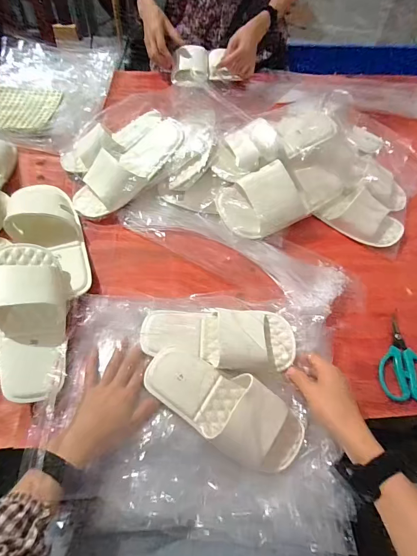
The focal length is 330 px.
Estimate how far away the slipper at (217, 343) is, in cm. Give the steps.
Opposite edges: (139, 335), (295, 343)
True size parallel to the image plane ≈ 23.5 cm
Size in pixels = √((295 − 139)² + (343 − 335)²) = 156 px
Depth = focal length × true size ÷ size in pixels = 330 × 23.5 ÷ 156 = 49.7 cm
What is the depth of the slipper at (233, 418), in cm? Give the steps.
Opposite edges: (159, 351), (293, 461)
True size parallel to the image plane ≈ 23.8 cm
Size in pixels = √((293 − 159)² + (461 − 351)²) = 173 px
Depth = focal length × true size ÷ size in pixels = 330 × 23.8 ÷ 173 = 45.4 cm
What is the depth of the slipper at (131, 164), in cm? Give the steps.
Opposite edges: (76, 210), (176, 120)
True size parallel to the image plane ≈ 26.0 cm
Size in pixels = √((176 − 76)² + (210 − 120)²) = 135 px
Depth = focal length × true size ÷ size in pixels = 330 × 26.0 ÷ 135 = 63.6 cm
